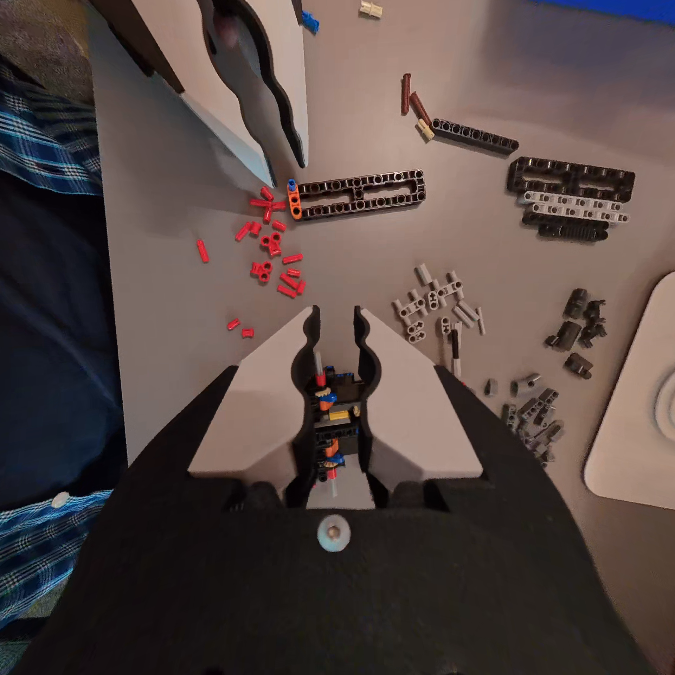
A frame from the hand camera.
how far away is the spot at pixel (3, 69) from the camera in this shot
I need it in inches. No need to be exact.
Maybe 9 inches.
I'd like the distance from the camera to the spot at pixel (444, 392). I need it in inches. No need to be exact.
Somewhere near 3 inches.
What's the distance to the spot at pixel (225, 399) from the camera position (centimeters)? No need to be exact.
It's roughly 8 centimeters from the lens.
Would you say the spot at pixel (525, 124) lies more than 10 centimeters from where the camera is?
yes
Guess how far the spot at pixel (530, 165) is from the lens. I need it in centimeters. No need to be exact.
Roughly 22 centimeters from the viewpoint.
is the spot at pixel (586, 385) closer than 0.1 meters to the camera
no
